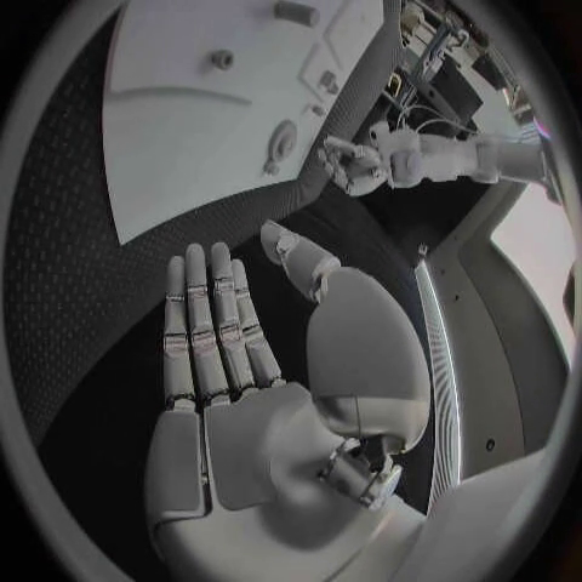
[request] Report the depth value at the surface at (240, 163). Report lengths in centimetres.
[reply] 19.2 centimetres.
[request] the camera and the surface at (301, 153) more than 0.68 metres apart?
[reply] Nope.
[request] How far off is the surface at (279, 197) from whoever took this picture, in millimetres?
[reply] 394 millimetres.
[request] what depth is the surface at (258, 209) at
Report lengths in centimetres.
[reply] 34.3 centimetres.
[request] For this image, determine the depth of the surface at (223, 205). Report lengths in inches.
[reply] 9.2 inches.
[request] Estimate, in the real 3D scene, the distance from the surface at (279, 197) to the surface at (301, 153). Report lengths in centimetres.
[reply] 10.7 centimetres.
